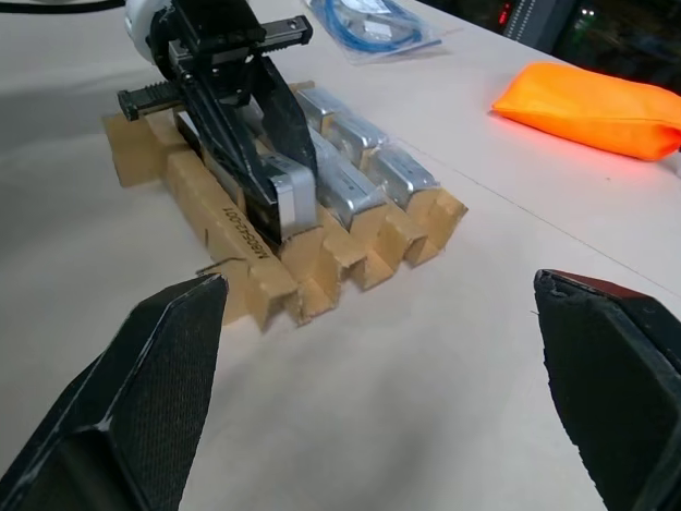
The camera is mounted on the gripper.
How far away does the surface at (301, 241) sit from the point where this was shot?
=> roughly 226 mm
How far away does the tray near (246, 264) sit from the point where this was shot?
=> roughly 215 mm
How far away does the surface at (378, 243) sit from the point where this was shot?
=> roughly 268 mm
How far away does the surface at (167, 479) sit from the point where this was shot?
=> roughly 68 mm
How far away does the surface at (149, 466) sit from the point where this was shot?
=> roughly 63 mm
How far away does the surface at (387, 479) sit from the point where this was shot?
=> roughly 193 mm
